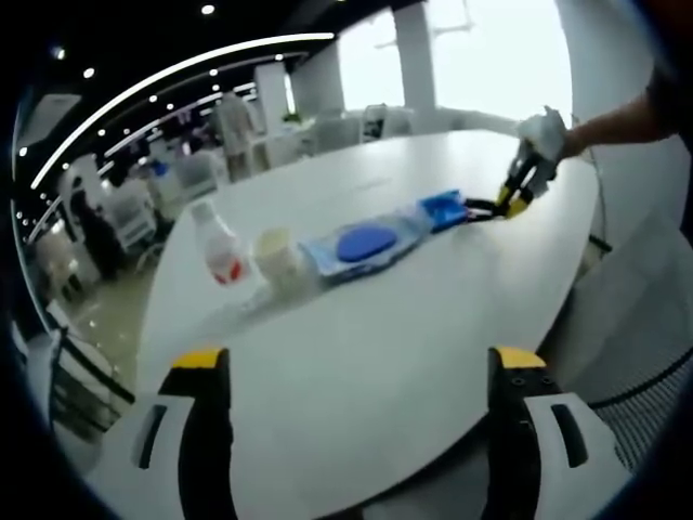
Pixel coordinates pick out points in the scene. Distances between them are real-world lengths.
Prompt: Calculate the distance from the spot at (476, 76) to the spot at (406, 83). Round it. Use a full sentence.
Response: The direct distance between the spot at (476, 76) and the spot at (406, 83) works out to 1.1 metres.

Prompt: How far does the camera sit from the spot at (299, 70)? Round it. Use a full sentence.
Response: The spot at (299, 70) appears at a camera distance of 4.4 metres.

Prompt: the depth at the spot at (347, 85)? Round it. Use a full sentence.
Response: From where the picture was taken, the spot at (347, 85) is about 3.6 metres away.

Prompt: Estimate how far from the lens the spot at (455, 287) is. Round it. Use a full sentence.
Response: From the lens, the spot at (455, 287) is about 0.3 metres away.

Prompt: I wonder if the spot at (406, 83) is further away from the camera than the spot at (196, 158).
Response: Yes

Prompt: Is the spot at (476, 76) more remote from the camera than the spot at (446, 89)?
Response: No

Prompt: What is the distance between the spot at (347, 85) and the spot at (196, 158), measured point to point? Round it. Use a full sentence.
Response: The distance of the spot at (347, 85) from the spot at (196, 158) is about 3.2 metres.

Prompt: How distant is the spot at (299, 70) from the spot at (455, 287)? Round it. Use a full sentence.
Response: The distance separating the spot at (455, 287) and the spot at (299, 70) is roughly 6.4 metres.

